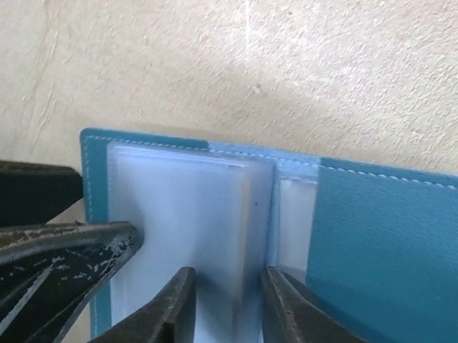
Operator: How far from the tips of my gripper is the card holder at <406, 244> (cm)? Reply in plain English.
Robot: The distance from the fingertips to the card holder at <406, 244> is 6.0cm.
